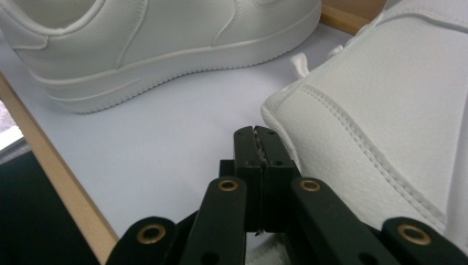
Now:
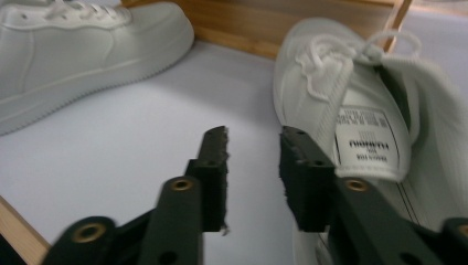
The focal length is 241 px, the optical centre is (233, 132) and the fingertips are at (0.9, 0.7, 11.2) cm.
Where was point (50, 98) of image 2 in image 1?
[145, 77]
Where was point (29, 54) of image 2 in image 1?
[138, 20]
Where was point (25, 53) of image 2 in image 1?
[134, 19]
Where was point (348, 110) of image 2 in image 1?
out of view
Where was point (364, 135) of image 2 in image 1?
out of view
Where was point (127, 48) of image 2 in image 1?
[247, 24]
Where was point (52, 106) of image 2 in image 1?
[145, 86]
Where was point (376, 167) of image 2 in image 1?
out of view
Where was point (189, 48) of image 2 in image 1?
[312, 31]
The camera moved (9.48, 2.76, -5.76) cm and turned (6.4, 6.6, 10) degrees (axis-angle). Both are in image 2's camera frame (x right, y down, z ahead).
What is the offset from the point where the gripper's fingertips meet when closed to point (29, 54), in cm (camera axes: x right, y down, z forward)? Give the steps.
Match in image 1: (138, 20)
Lens distortion: small
With the camera's turn undone = (138, 20) rotated by (-6.4, -6.6, -10) degrees = (93, 66)
Shift in x = 93 - 29 = 64 px
Pixels from centre = 93 - 233 = -140 px
Depth = (focal length × move right - pixels from centre × move ahead) / shift = (241 × 9.48 - (-140) × (-5.76)) / 64 = (2284.68 - 806.4) / 64 = 1478.28 / 64 = 23.1 cm
Right of the camera ≈ -19.8 cm
Down from the camera ≈ -7.5 cm
From the fingertips = (right, down, depth) - fingertips = (-19.8, -7.5, 23.1) - (0.9, 0.7, 11.2) = (-20.7, -8.2, 11.9) cm
If I closed now, would that point be between the fingertips? no
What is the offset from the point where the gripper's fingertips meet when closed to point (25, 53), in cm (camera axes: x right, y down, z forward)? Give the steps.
Match in image 1: (134, 19)
Lens distortion: small
With the camera's turn undone = (134, 19) rotated by (-6.4, -6.6, -10) degrees = (88, 66)
Shift in x = 88 - 25 = 63 px
Pixels from centre = 88 - 233 = -145 px
Depth = (focal length × move right - pixels from centre × move ahead) / shift = (241 × 9.48 - (-145) × (-5.76)) / 63 = (2284.68 - 835.2) / 63 = 1449.48 / 63 = 23.0 cm
Right of the camera ≈ -20.0 cm
Down from the camera ≈ -7.6 cm
From the fingertips = (right, down, depth) - fingertips = (-20.0, -7.6, 23.0) - (0.9, 0.7, 11.2) = (-20.9, -8.3, 11.8) cm
If I closed now, would that point be between the fingertips? no
